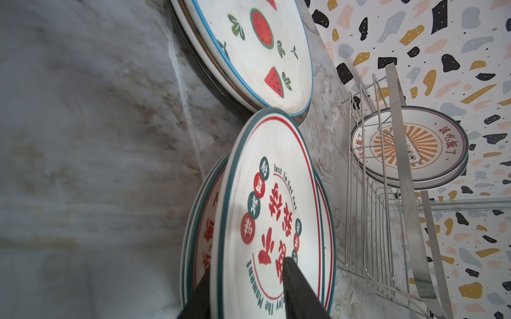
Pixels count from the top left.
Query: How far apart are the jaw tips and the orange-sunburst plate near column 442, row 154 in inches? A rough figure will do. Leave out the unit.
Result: 16
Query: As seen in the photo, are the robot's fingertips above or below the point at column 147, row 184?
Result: below
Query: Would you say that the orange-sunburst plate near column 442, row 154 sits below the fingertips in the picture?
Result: no
